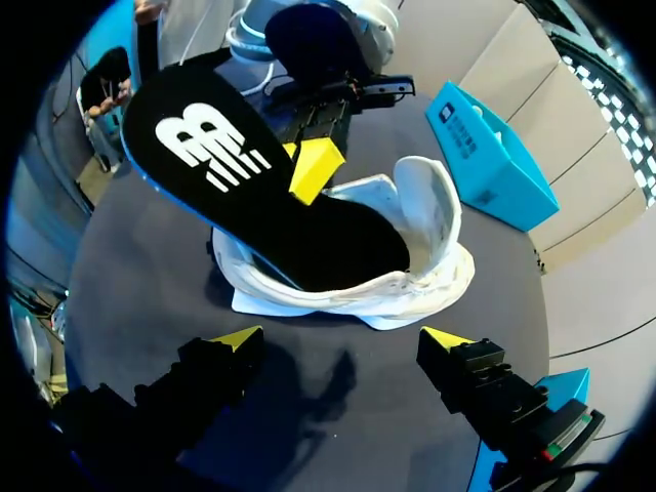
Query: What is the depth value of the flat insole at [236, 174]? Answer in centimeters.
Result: 8.2
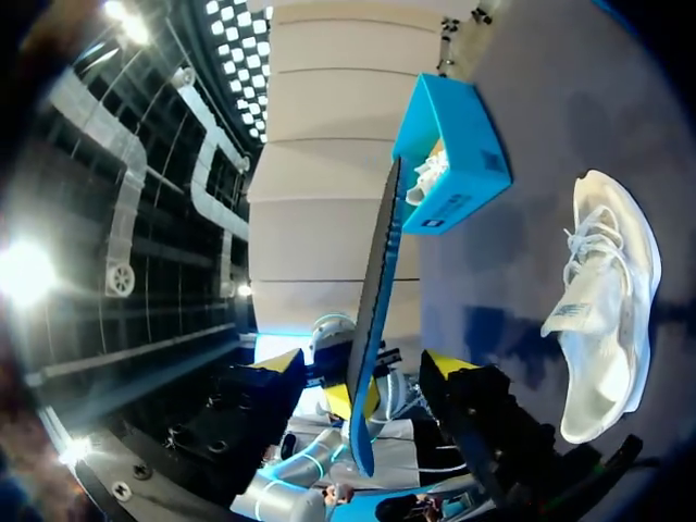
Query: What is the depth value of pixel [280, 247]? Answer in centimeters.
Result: 182.7
